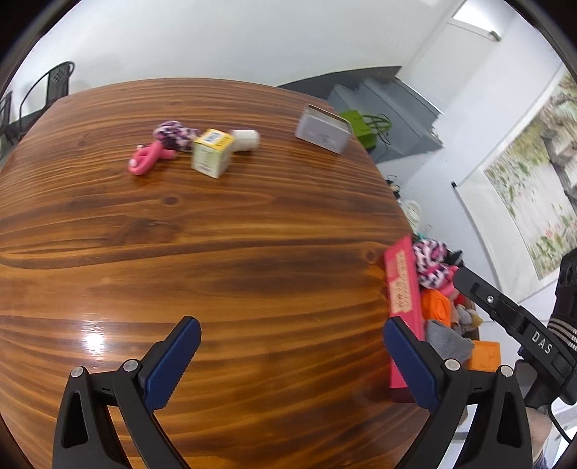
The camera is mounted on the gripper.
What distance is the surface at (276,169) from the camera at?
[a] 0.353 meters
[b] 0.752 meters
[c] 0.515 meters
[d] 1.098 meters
a
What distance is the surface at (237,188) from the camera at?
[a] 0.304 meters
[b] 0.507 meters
a
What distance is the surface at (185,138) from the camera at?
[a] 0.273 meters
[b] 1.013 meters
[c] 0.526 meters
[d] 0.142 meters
a
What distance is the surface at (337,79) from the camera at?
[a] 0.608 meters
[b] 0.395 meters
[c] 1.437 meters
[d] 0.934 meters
c
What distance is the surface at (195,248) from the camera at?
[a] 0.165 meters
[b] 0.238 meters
b
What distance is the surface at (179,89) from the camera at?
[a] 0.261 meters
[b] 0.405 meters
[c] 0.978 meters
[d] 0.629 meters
b
